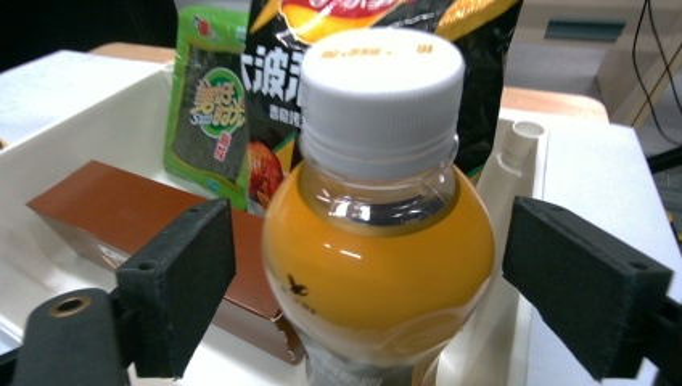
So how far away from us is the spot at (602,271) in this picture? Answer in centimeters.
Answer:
Around 6.5 centimeters.
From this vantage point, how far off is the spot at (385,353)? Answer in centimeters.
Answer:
Approximately 8.3 centimeters.
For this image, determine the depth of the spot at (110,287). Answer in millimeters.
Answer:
224 millimeters.
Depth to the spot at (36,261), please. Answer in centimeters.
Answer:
I'd estimate 22.6 centimeters.
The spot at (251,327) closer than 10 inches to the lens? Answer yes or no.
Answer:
Yes
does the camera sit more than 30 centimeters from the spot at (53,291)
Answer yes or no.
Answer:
No
